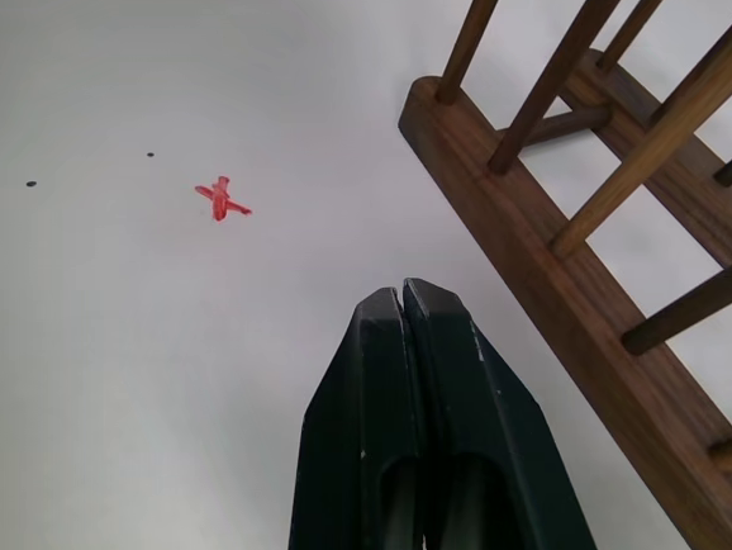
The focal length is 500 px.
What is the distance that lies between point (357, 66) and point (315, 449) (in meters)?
0.200

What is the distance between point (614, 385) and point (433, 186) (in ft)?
0.315

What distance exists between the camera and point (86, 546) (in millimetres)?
117

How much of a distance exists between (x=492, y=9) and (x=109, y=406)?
0.556 feet

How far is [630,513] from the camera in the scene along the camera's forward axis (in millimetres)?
149

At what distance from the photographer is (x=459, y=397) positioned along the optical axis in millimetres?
65

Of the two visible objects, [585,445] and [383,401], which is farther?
[585,445]

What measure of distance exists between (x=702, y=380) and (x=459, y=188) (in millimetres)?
109

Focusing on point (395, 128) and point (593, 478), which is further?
point (395, 128)

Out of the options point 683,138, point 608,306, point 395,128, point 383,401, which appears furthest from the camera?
point 395,128

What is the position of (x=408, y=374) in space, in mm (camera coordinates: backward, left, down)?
(-71, -6, 14)

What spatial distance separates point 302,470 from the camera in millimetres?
62

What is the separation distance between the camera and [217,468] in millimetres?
131

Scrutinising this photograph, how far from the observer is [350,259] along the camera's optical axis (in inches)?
6.82

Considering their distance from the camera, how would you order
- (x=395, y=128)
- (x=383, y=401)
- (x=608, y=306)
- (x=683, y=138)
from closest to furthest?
(x=383, y=401) < (x=683, y=138) < (x=608, y=306) < (x=395, y=128)

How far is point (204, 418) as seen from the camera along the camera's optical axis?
0.136m

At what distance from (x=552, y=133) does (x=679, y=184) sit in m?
0.059

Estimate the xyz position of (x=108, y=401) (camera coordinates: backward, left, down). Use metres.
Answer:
(-0.133, 0.070, 0.034)

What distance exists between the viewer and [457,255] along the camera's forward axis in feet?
0.605

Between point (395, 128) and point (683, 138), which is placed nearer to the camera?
point (683, 138)

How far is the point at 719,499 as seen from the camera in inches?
5.61

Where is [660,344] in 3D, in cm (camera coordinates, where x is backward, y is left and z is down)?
(-14.9, -8.7, 2.0)

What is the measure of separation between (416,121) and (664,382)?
12.7 cm
